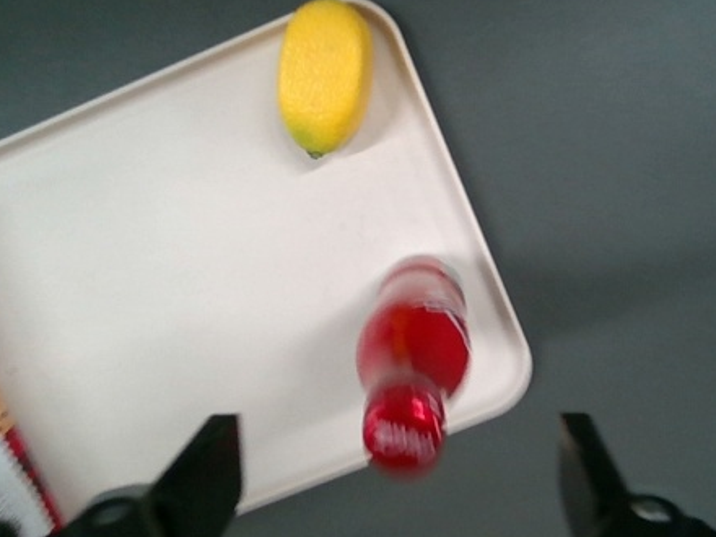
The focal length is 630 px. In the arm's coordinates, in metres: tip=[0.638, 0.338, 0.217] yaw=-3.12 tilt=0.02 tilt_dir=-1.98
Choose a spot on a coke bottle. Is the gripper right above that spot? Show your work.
Coke bottle: pixel (414, 371)
Spot straight below the gripper: (408, 311)
Offset right in the picture ≈ 0.003 m
Offset up in the picture ≈ -0.014 m
Picture right, in the arm's axes = (cos(yaw), sin(yaw)) = (cos(-3.12), sin(-3.12)) = (-1.000, -0.022)
Picture up, in the arm's axes = (-sin(yaw), cos(yaw)) = (0.022, -1.000)
Move = offset right · picture right + offset up · picture up = 0.003 · (-1.000, -0.022) + (-0.014) · (0.022, -1.000) = (-0.003, 0.014) m
New position = tip + move = (0.638, 0.338) + (-0.003, 0.014) = (0.635, 0.352) m
Distance to move = √((-0.003)² + 0.014²) = 0.014 m
Lined up (within 0.02 m)? 0.014 < 0.02, so yes
